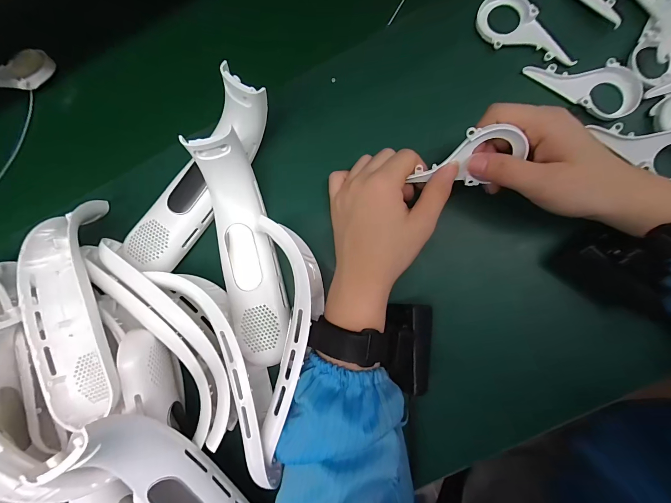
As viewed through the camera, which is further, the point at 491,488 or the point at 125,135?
the point at 125,135

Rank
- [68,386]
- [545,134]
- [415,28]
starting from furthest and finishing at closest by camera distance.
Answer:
1. [415,28]
2. [68,386]
3. [545,134]

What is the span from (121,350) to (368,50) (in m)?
0.34

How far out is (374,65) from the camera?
30.0 cm

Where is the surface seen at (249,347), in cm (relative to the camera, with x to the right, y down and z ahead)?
(-7.4, 8.3, 26.6)

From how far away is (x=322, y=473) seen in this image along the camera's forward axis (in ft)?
0.70

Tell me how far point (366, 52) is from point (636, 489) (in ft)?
1.30

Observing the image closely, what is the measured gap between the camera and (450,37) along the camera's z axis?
284mm

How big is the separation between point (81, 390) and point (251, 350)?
0.434 ft

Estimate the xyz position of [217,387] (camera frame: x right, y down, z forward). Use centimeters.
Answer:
(-9.6, 11.1, 25.3)

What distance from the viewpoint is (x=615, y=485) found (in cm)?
21.6

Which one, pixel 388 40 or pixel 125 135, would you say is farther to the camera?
pixel 125 135

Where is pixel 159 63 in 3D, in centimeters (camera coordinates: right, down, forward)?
(-20.8, -22.2, 36.7)

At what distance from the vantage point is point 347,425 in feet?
0.67

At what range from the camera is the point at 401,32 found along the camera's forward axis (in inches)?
11.67

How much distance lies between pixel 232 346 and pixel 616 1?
43.0cm

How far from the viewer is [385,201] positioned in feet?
0.75

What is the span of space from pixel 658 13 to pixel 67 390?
0.57 metres

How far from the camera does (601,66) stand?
26.5cm

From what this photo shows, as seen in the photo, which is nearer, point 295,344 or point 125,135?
point 295,344

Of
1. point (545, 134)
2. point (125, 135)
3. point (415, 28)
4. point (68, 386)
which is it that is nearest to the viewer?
point (545, 134)

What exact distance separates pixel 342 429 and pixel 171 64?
0.42 m

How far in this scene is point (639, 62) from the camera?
267mm
